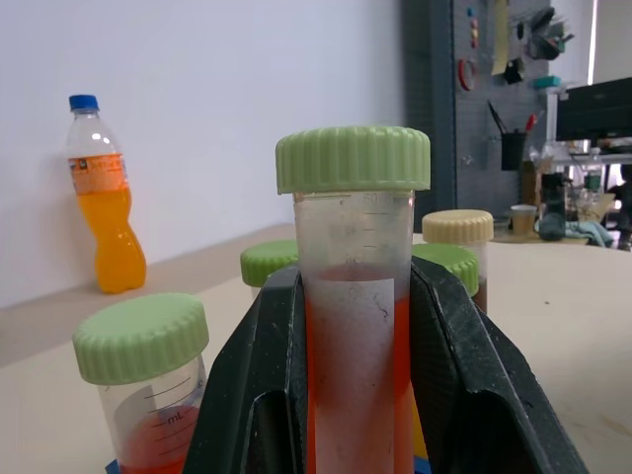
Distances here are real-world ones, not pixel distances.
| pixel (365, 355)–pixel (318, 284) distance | 1.8 centimeters |
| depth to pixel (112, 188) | 47.9 centimeters |
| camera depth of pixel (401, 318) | 8.1 centimeters |
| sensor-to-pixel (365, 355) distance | 8.0 centimeters |
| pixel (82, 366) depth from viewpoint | 10.7 centimeters |
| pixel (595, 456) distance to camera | 18.7 centimeters |
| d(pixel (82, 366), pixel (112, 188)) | 42.9 centimeters |
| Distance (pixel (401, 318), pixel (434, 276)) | 1.1 centimeters |
